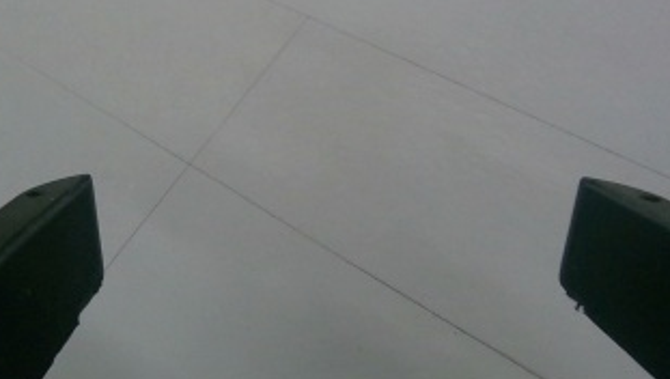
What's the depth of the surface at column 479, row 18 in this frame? 22.3 cm
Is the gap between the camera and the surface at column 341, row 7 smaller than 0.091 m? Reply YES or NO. NO
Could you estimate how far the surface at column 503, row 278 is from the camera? 17.7 cm
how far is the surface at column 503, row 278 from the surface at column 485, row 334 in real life 2.1 cm
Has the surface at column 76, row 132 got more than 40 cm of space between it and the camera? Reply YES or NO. NO
